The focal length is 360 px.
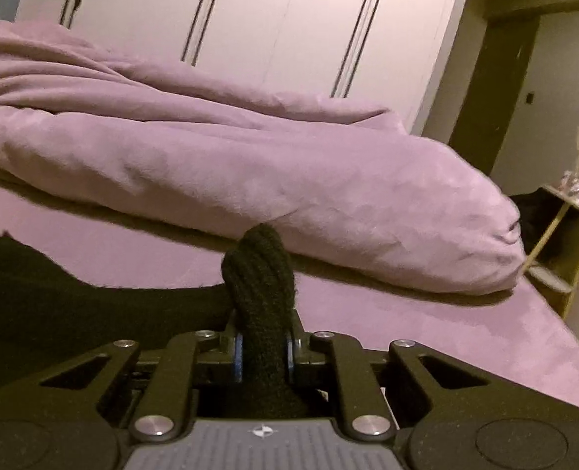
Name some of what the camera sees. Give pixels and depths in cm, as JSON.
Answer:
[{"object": "small side table", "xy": [574, 233], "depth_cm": 159.6}]

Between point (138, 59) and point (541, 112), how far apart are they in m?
2.73

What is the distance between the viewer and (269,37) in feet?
5.45

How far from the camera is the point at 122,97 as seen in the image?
42.1 cm

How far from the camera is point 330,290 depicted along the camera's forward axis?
1.156 ft

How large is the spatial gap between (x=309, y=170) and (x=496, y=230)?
0.26 meters

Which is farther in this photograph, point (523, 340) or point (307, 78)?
point (307, 78)

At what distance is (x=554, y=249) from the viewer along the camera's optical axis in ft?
5.67

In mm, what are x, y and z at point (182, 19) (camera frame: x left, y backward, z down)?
(532, -1593, -1108)

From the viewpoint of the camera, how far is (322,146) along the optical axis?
1.419ft

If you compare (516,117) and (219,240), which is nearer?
(219,240)

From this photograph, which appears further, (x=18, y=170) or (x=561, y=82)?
(x=561, y=82)

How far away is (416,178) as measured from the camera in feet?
1.36

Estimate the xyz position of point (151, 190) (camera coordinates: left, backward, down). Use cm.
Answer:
(13.2, -33.5, -4.3)

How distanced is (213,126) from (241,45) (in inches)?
58.14

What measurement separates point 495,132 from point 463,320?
9.854 ft

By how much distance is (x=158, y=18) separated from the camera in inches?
62.07

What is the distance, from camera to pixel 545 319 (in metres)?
0.45
